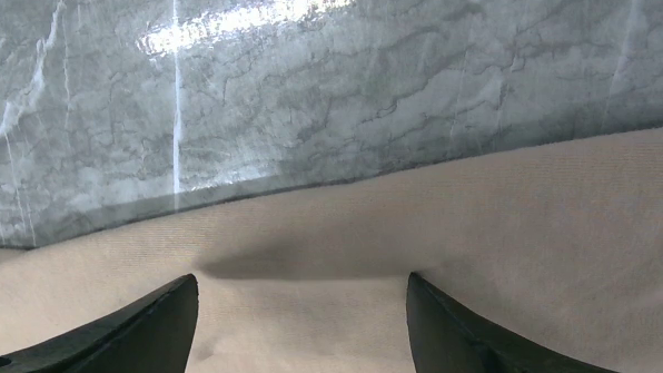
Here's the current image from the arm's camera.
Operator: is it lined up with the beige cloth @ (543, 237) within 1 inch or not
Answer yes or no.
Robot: No.
